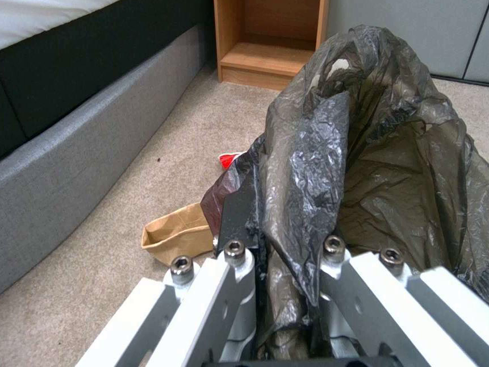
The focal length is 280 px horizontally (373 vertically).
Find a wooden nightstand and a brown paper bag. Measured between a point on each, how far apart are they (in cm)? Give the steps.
Wooden nightstand: pixel (271, 2), depth ≈ 123.4 cm
Brown paper bag: pixel (182, 232), depth ≈ 55.1 cm
Difference in the image plane ≈ 68.7 cm
Depth difference = 123.4 - 55.1 = 68.3 cm
Total distance = sqrt(difference in the image plane^2 + depth difference^2) = sqrt(68.7^2 + 68.3^2) = 96.9 cm
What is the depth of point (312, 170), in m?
0.125
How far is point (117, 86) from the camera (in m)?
0.711
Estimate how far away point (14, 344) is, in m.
0.492
